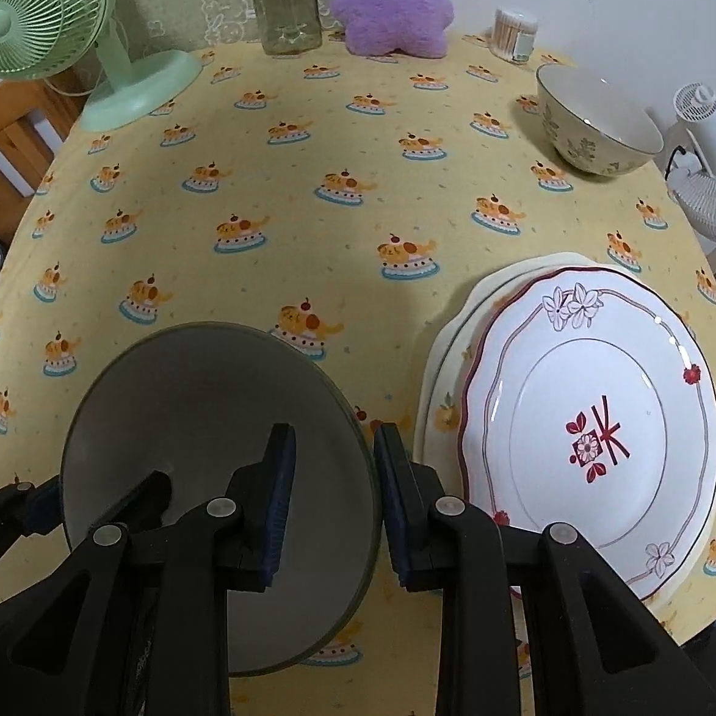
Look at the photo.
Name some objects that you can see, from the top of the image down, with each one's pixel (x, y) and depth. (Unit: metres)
white bowl: [594, 126]; 0.249 m
white plate: [486, 289]; 0.184 m
white plate: [440, 445]; 0.150 m

